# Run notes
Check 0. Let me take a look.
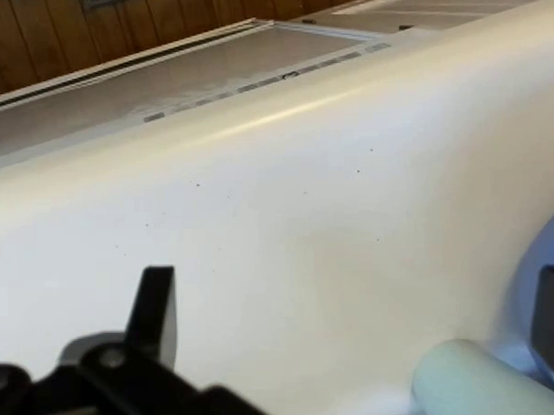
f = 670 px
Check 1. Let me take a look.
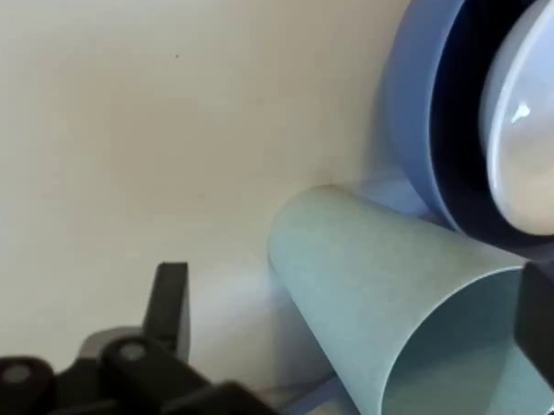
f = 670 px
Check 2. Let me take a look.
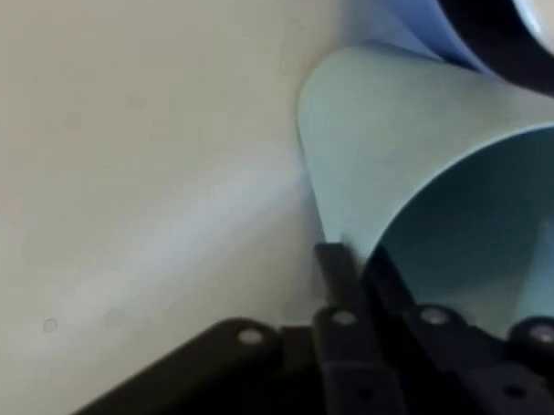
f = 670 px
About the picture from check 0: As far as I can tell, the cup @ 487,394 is 40 centimeters from the camera.
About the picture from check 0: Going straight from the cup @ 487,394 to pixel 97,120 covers 40 centimeters.
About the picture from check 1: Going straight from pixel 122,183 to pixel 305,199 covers 9 centimeters.
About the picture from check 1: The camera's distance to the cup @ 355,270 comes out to 26 centimeters.
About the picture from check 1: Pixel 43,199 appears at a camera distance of 28 centimeters.
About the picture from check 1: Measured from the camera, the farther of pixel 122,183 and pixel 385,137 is pixel 385,137.
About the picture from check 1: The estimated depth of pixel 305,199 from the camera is 32 centimeters.
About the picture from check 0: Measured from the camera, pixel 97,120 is 61 centimeters away.
